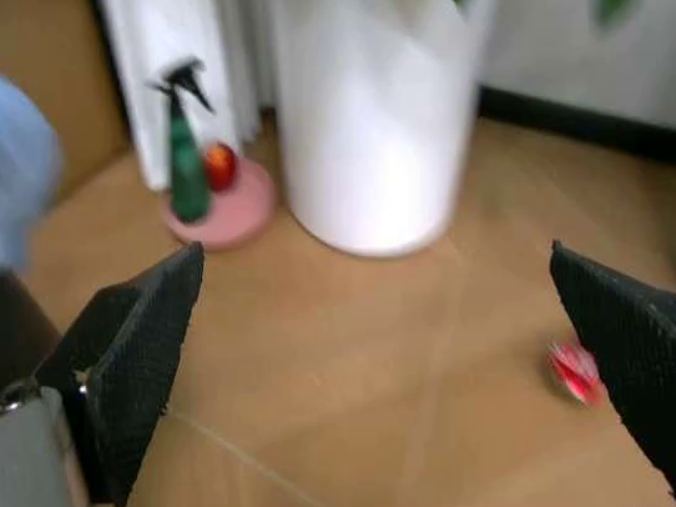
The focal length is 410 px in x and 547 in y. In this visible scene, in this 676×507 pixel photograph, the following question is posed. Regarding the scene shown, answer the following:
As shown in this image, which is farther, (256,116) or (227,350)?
(256,116)

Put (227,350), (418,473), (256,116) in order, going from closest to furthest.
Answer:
(418,473) → (227,350) → (256,116)

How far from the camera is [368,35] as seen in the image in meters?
0.54

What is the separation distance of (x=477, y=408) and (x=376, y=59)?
384 mm

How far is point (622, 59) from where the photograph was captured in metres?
0.87

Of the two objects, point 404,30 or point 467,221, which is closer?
point 404,30

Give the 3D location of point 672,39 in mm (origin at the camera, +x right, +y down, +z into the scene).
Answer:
(684, -328, 823)

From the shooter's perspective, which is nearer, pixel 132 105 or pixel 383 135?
pixel 383 135

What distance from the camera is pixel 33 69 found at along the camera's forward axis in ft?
2.41

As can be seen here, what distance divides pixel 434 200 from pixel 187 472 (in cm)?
50.7

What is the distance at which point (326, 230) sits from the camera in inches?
28.75

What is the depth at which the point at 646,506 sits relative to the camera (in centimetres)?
47.8

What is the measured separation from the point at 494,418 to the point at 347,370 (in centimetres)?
20.6

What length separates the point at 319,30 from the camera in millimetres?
554

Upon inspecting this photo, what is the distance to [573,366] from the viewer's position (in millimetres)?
542

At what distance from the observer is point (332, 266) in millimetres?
715

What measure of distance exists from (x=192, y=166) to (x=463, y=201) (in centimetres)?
53.1

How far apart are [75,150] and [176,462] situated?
60.8 centimetres

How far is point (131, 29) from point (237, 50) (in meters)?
0.21

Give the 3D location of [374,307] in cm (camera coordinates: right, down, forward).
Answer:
(5.9, 6.6, 65.7)

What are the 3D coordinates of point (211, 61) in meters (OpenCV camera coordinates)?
(-0.244, -0.276, 0.767)

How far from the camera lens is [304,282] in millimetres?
690

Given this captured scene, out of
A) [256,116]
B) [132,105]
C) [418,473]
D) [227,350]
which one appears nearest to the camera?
[418,473]
